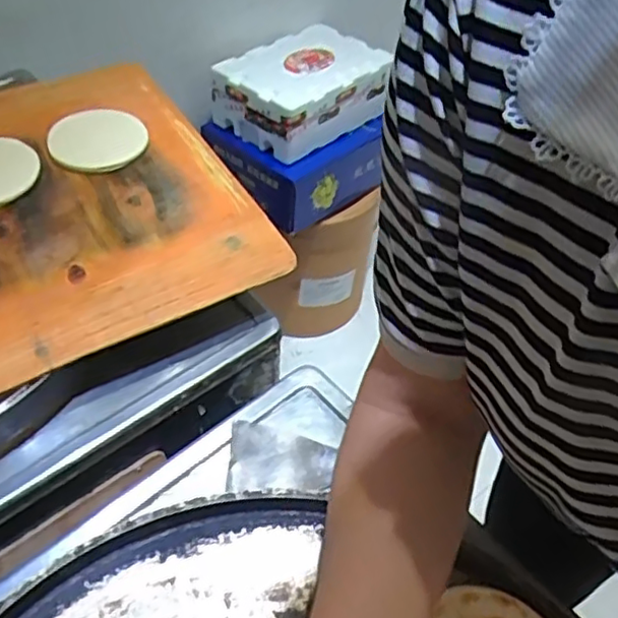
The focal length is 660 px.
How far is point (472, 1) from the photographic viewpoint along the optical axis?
25.1 centimetres

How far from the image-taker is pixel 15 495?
0.586 metres

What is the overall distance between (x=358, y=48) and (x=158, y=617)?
1.224m

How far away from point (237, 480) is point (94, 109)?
1.804 feet

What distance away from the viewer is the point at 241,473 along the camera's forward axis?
603mm

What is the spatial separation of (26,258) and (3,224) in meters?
0.066

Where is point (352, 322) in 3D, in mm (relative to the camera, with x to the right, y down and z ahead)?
(112, 36, 1721)

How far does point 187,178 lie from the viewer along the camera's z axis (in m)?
0.787

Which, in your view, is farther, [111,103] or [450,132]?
[111,103]

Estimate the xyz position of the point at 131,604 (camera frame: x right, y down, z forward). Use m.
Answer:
(-0.133, 0.222, 0.497)

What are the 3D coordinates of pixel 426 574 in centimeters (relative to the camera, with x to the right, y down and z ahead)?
(6.9, 15.7, 39.0)

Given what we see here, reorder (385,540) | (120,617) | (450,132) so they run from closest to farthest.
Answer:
(450,132), (385,540), (120,617)

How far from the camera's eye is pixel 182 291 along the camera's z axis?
657 mm

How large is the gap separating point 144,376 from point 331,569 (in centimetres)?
34.3

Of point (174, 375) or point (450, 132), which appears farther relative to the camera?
point (174, 375)

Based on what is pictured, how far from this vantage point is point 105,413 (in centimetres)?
64.2

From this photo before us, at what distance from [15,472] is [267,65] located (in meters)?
1.039

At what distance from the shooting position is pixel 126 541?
520 millimetres

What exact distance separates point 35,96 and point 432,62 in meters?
0.751

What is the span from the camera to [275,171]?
1371 mm

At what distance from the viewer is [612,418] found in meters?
0.277

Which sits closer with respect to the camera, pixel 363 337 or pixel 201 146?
pixel 201 146

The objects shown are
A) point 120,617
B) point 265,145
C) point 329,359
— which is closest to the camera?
point 120,617
